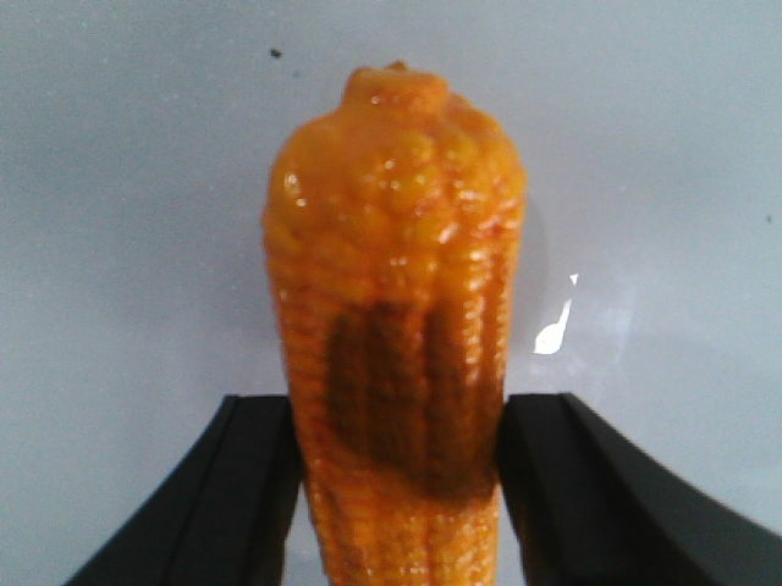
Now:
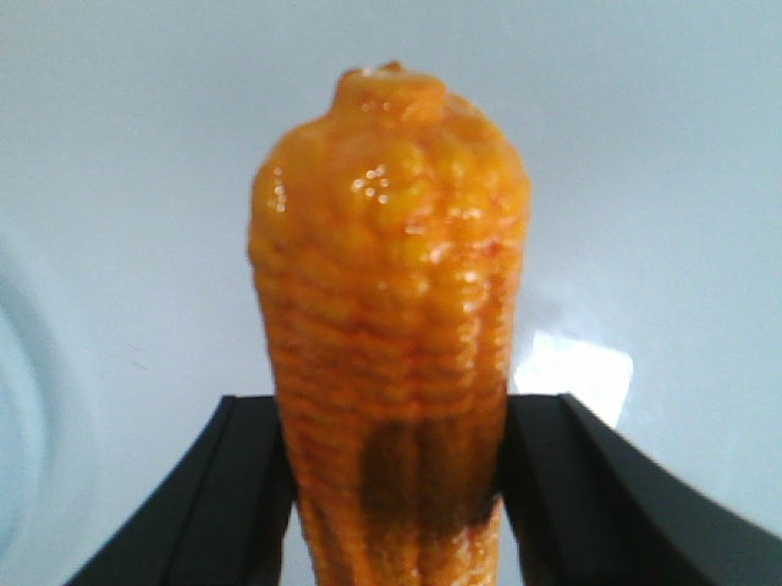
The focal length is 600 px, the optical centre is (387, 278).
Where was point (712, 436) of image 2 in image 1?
[624, 222]
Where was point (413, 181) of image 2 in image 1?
moved
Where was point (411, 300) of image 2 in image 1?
moved
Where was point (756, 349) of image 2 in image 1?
[680, 68]
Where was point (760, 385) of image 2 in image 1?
[689, 128]
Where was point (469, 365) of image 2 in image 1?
moved
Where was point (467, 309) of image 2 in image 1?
moved
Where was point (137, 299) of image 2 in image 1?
out of view
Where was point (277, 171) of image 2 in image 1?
moved
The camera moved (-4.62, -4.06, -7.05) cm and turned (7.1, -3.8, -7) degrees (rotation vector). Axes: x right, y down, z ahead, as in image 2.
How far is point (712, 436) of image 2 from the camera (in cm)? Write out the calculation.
In image 1: (624, 222)
Lens distortion: small
Without the rotation = (624, 222) rotated by (-7.1, 3.8, 7) degrees = (672, 328)
Parallax in y = 328 - 436 = -108 px
Pixels from centre = 328 - 278 = 50 px
Depth = (focal length * move down - pixels from centre * move ahead) / parallax = (600 * (-4.06) - 50 * (-7.05)) / (-108) = (-2436 - (-352.5)) / (-108) = -2083.5 / (-108) = 19.3 cm
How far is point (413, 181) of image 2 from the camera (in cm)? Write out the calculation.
In image 1: it moved, so can't triangulate
Estimated depth ≈ 8.1 cm
